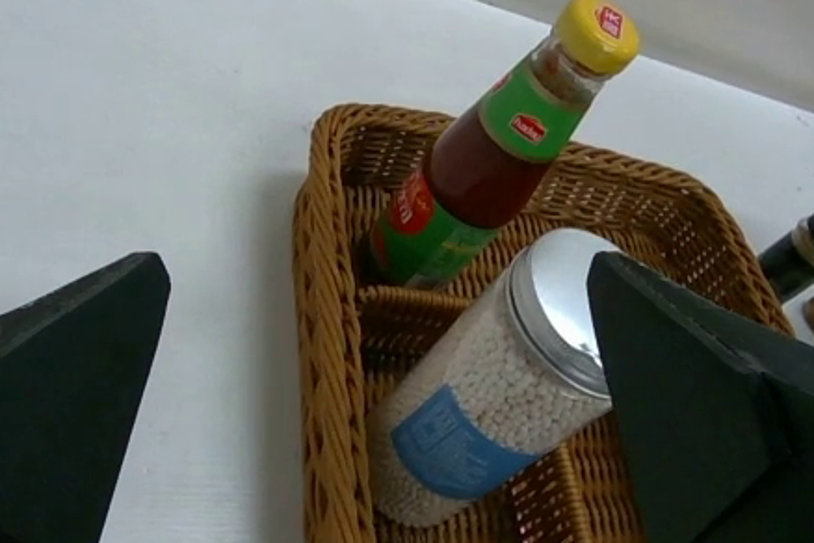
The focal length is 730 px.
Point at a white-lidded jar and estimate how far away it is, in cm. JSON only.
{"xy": [512, 382], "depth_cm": 23.7}
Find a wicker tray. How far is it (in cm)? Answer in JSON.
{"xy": [552, 542], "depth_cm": 30.6}
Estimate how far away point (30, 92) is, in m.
0.393
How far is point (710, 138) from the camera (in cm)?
67.0
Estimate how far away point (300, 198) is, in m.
0.406
